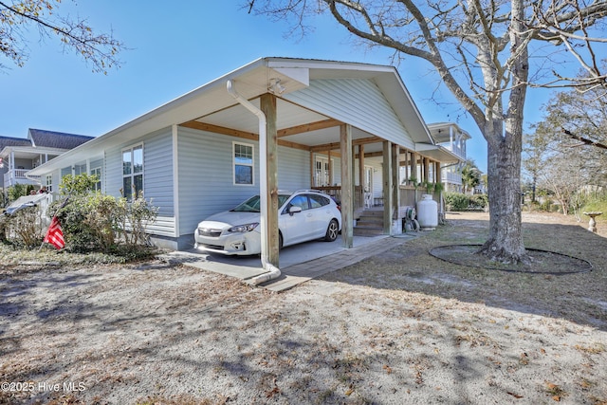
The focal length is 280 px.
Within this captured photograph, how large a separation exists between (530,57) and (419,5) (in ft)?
12.7

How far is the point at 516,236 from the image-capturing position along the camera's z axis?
5758 millimetres

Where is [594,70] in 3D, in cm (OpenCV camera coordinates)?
(249, -113, 242)

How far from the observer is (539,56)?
15.3 feet

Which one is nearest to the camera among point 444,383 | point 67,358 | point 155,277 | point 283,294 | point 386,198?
point 444,383

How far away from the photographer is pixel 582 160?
14711 millimetres

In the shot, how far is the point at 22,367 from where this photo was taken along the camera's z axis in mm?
2332

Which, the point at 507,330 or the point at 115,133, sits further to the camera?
the point at 115,133

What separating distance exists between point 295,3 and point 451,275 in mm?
7226

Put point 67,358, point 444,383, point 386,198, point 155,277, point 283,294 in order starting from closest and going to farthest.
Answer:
point 444,383 < point 67,358 < point 283,294 < point 155,277 < point 386,198

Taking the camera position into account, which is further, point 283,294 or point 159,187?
point 159,187

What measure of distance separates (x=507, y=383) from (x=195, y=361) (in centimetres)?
243

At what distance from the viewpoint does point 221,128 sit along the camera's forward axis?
7812 millimetres

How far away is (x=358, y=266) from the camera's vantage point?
18.2 feet

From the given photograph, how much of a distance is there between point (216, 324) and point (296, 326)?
34.7 inches

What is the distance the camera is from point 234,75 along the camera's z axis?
4.38 meters

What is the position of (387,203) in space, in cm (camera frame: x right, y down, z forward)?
(274, 3, 922)

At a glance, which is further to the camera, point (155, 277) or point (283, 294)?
point (155, 277)

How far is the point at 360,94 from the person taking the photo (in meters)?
7.84

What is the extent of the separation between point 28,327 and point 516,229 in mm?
7872

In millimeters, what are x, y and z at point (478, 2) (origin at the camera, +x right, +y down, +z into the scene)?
(2788, -3188, 4504)

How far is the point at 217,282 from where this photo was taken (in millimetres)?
4684

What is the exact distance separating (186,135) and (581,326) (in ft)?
25.7
